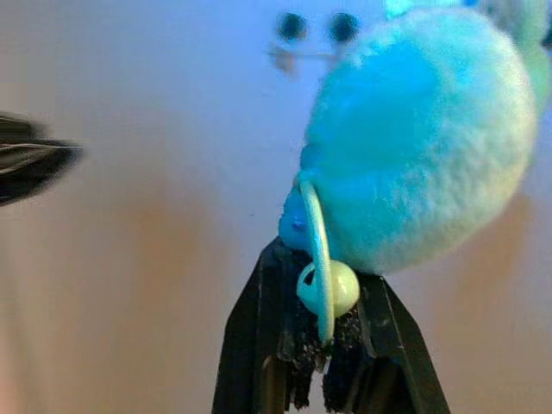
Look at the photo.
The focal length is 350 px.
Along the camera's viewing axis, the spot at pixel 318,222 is 7.2 cm out.
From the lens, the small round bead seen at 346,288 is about 7.1 cm away.
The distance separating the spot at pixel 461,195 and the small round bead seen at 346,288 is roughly 3.0 cm.
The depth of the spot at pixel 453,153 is 6.9 cm.
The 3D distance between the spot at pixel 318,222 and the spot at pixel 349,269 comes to 1.3 cm.
